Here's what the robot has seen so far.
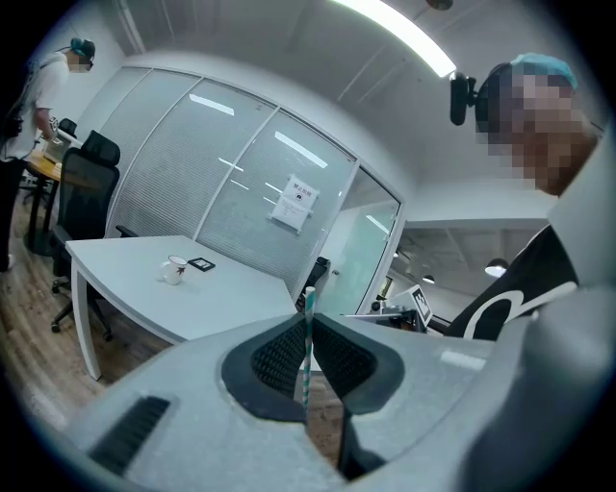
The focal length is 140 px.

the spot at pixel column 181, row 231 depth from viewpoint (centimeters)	107.3
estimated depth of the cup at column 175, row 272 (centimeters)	41.8
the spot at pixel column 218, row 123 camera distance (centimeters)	107.8
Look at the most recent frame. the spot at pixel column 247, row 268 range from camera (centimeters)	116.7
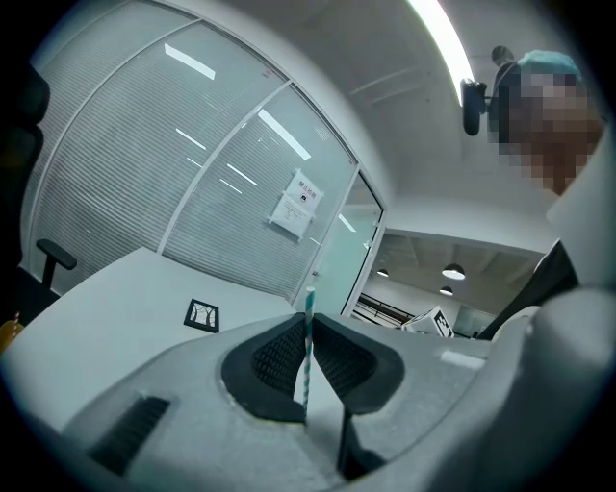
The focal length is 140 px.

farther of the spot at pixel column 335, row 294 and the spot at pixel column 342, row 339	spot at pixel column 335, row 294
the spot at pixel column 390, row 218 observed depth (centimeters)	217.2
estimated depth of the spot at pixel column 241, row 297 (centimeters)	74.7
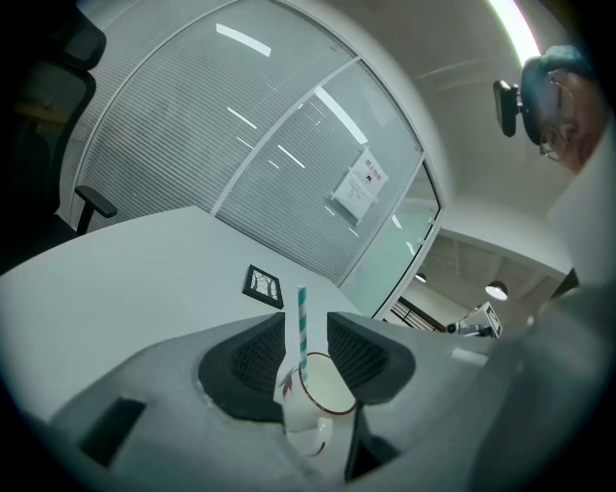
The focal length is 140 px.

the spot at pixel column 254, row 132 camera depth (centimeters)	65.7
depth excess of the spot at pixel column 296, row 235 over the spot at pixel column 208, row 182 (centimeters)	29.1
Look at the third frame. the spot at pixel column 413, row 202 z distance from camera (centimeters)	137.2
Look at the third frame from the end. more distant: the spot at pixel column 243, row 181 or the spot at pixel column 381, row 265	spot at pixel column 381, row 265
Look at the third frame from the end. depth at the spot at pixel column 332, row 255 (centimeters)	163.5
